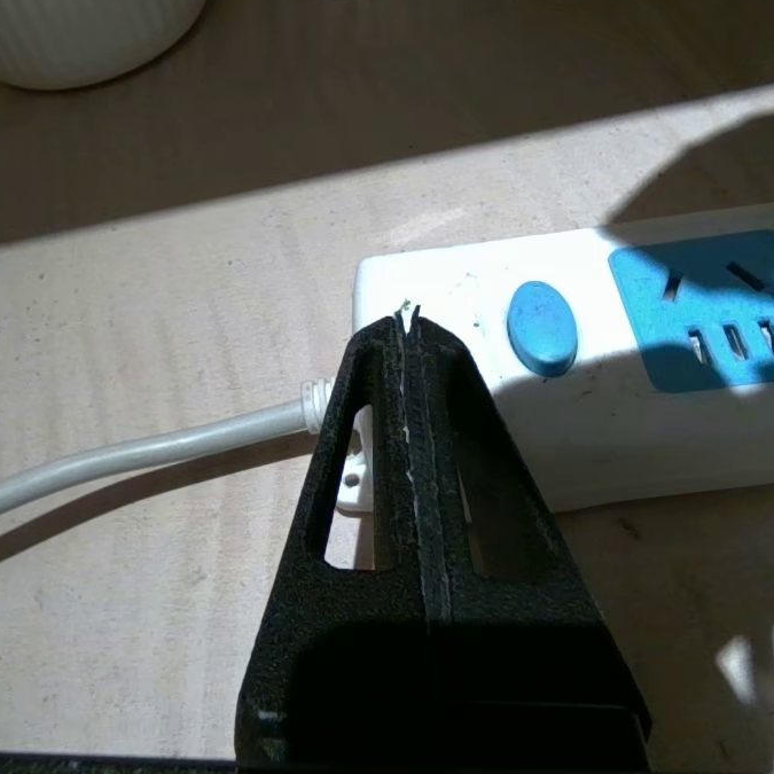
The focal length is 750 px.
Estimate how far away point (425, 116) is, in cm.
22.0
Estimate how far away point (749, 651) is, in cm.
13.2
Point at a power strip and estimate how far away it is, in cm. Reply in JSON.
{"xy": [747, 407], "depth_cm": 12.6}
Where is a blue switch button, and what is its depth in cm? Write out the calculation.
Pixel: (542, 326)
Endpoints: (506, 329), (577, 329)
Span in pixels = 577 - 506 = 71 px
Real span: about 1.2 cm
Distance from the camera = focal length * real span / span in pixels = 750 * 1.2 / 71 = 12.7 cm
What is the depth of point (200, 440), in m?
0.162
